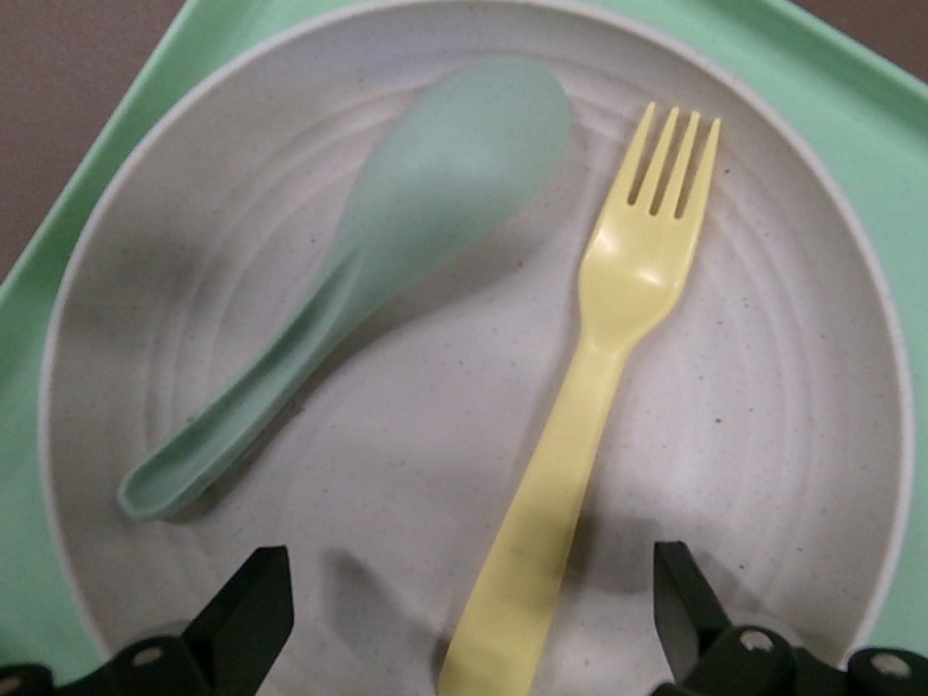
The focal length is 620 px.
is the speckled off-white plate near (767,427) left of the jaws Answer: no
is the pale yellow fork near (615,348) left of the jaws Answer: no
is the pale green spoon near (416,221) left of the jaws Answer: yes
